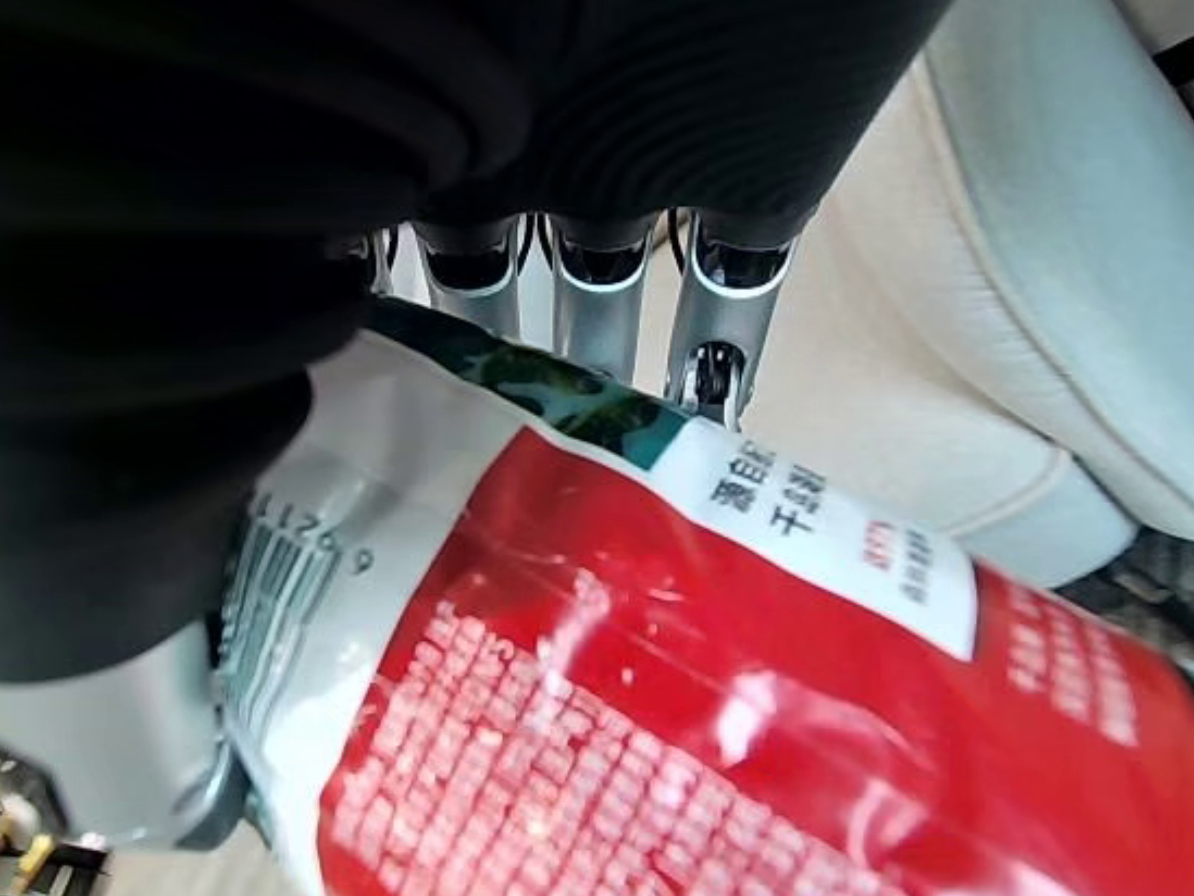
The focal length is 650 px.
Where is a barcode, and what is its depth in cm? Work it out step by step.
Location: (279, 579)
Endpoints: (235, 717), (296, 534)
Apparent size = √((296 - 235)² + (717 - 534)²) = 193 px
True size ≈ 2.2 cm
Depth = focal length × true size / apparent size = 650 × 2.2 / 193 = 7.4 cm
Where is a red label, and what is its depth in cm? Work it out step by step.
Location: (627, 731)
Endpoints: (375, 682), (1182, 682)
Apparent size = 1182 - 375 = 807 px
True size ≈ 8.8 cm
Depth = focal length × true size / apparent size = 650 × 8.8 / 807 = 7.1 cm
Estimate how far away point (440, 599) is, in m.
0.072
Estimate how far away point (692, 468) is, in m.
0.085
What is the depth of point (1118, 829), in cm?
6.0
